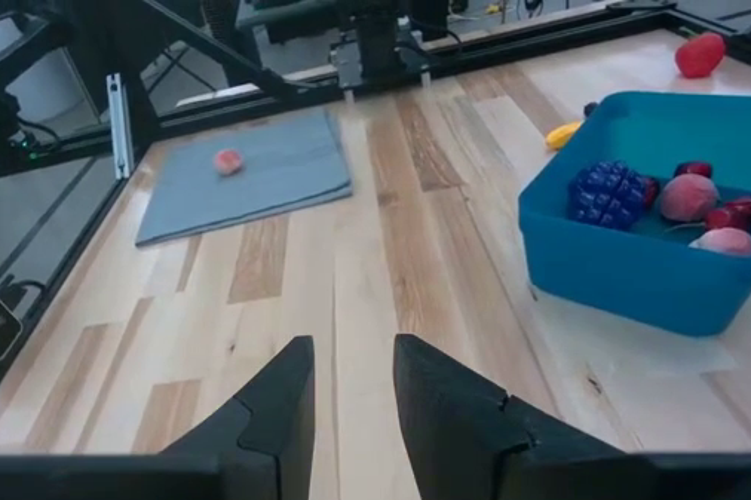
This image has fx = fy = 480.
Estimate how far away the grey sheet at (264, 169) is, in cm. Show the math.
Physical span: about 23.1 cm
Edges: (151, 198), (340, 151)
Apparent span = sqrt((340 - 151)^2 + (198 - 151)^2) = 195 px
Distance = focal length * physical span / apparent span = 480 * 23.1 / 195 = 56.9 cm
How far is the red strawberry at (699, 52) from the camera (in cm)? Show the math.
Physical span: about 3.9 cm
Edges: (691, 39), (711, 70)
Apparent span = sqrt((711 - 691)^2 + (70 - 39)^2) = 37 px
Distance = focal length * physical span / apparent span = 480 * 3.9 / 37 = 50.6 cm
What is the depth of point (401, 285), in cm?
36.6
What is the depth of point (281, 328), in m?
0.359
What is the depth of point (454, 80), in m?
0.649
